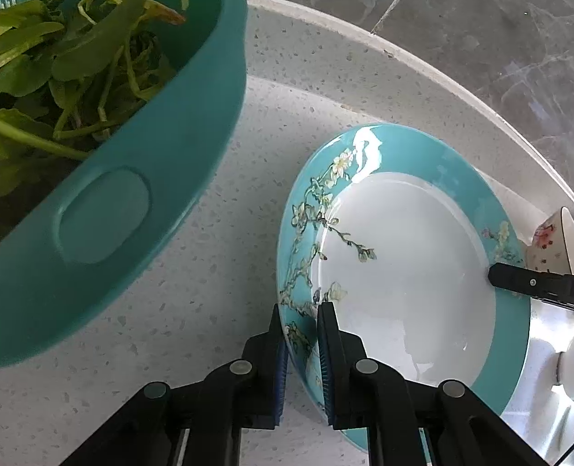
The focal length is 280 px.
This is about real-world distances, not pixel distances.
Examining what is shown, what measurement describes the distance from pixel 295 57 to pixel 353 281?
12.0 cm

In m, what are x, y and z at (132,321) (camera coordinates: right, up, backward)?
(-0.065, -0.036, -0.101)

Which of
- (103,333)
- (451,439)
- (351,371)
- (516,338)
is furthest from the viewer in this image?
(516,338)

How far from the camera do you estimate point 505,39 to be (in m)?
0.09

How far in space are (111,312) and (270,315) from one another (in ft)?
0.23

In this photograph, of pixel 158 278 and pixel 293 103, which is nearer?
pixel 158 278

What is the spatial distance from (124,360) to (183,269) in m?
0.05

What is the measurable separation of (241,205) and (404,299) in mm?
98

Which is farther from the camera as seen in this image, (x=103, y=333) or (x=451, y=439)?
(x=103, y=333)

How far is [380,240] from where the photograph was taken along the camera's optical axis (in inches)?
5.85

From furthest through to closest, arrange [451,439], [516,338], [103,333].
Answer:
[516,338]
[103,333]
[451,439]

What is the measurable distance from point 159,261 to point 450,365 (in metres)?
0.17

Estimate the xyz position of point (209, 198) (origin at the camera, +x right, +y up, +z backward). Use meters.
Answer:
(-0.036, 0.016, -0.128)

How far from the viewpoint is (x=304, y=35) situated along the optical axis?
0.12 metres

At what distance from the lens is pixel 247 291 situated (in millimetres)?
123

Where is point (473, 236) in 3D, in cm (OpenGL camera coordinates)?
(13.5, -0.1, -17.3)

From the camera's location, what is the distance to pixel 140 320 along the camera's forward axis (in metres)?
0.10

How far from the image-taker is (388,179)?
161 mm

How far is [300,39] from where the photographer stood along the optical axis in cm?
11.9

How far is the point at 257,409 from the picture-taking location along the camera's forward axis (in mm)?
63

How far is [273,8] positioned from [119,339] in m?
0.16

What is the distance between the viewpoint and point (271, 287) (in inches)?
5.04

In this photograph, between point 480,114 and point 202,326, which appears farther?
point 480,114
